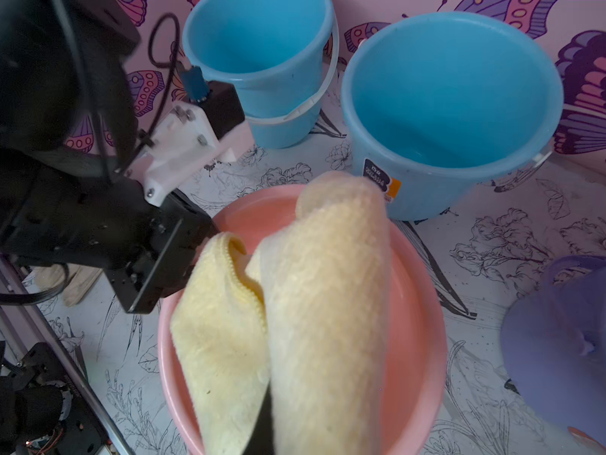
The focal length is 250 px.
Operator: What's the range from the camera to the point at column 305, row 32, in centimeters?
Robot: I'd say 40 cm.
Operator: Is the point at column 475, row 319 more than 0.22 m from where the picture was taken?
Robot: Yes.
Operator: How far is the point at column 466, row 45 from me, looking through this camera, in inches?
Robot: Its depth is about 12 in.
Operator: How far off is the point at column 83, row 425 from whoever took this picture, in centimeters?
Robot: Close to 36 cm.
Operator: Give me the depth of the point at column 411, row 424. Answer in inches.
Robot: Roughly 7 in.
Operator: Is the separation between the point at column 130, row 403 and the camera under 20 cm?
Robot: No.
